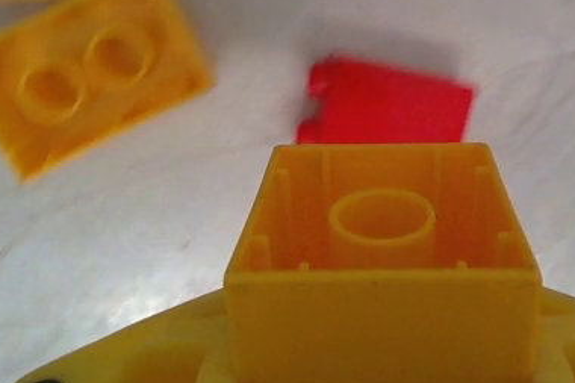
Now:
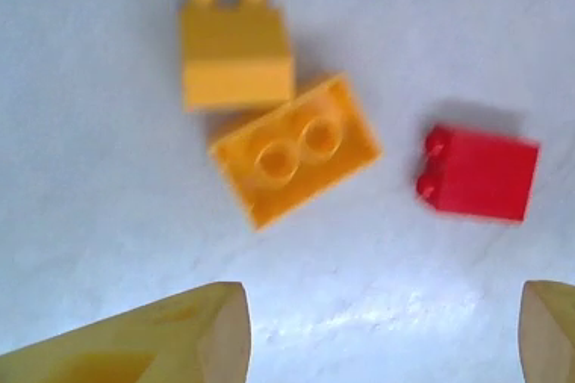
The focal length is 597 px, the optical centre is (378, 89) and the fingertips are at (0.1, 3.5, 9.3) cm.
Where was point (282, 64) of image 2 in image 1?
out of view
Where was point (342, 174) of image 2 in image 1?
[153, 110]
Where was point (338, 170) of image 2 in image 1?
[146, 103]
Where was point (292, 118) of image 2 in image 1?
[73, 24]
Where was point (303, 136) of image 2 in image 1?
[91, 52]
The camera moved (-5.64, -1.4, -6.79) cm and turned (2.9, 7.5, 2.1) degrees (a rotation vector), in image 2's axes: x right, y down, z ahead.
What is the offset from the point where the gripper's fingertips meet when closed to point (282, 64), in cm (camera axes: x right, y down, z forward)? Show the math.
Match in image 1: out of view, so can't triangulate
Depth by eye: about 17.4 cm
Right of the camera = (x - centre x) * depth / focal length = (282 - 378) * 17.4 / 597 = -2.8 cm
Down from the camera = (y - centre y) * depth / focal length = (64 - 89) * 17.4 / 597 = -0.7 cm
From the fingertips = (right, down, depth) - fingertips = (-2.8, -0.7, 17.4) - (0.1, 3.5, 9.3) = (-2.9, -4.2, 8.1) cm
Is that point where the fingertips would close? no
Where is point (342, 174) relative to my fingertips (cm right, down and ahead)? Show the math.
Match in image 1: (153, 110)
Lens distortion: small
With the camera's turn undone = (153, 110) rotated by (-2.9, -7.5, -2.1) degrees = (59, 153)
Disparity in x = 59 - 342 = -283 px
Pixels from centre = 59 - 378 = -319 px
Depth = (focal length * move right - pixels from centre * move ahead) / disparity = (597 * (-5.64) - (-319) * (-6.79)) / (-283) = (-3367.08 - 2166.01) / (-283) = -5533.09 / (-283) = 19.6 cm
Right of the camera = (x - centre x) * depth / focal length = (342 - 378) * 19.6 / 597 = -1.2 cm
Down from the camera = (y - centre y) * depth / focal length = (174 - 89) * 19.6 / 597 = 2.8 cm
From the fingertips = (right, down, depth) - fingertips = (-1.2, 2.8, 19.6) - (0.1, 3.5, 9.3) = (-1.3, -0.7, 10.3) cm
Is that point where the fingertips would close? no
